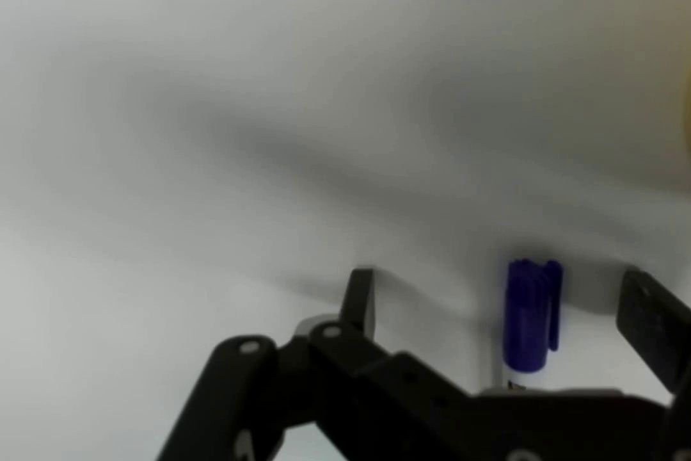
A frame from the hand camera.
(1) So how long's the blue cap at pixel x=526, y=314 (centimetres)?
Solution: Roughly 4 centimetres at its longest.
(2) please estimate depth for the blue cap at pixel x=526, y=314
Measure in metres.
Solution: 0.15 metres.
